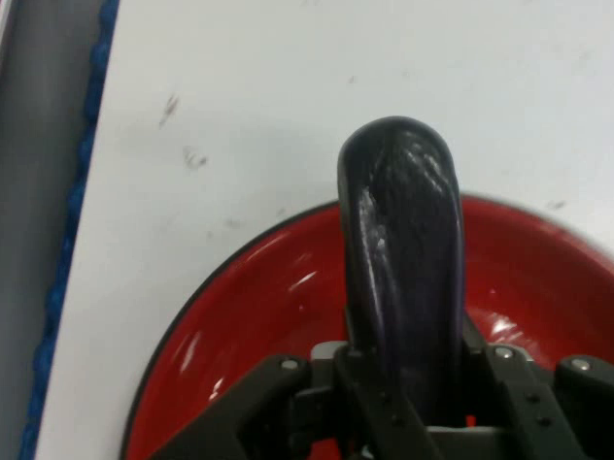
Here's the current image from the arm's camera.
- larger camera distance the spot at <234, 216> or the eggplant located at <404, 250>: the spot at <234, 216>
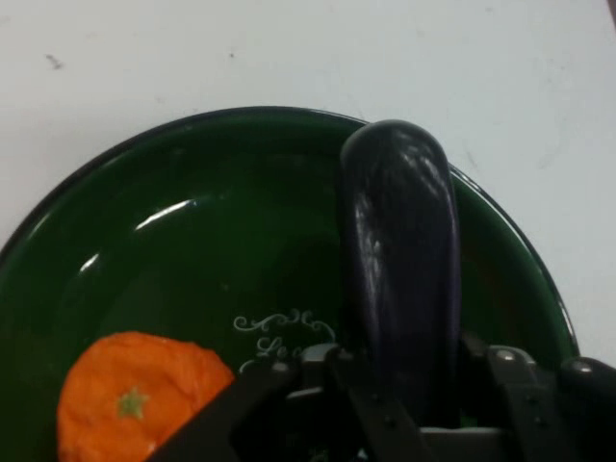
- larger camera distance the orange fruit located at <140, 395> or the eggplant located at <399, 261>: the orange fruit
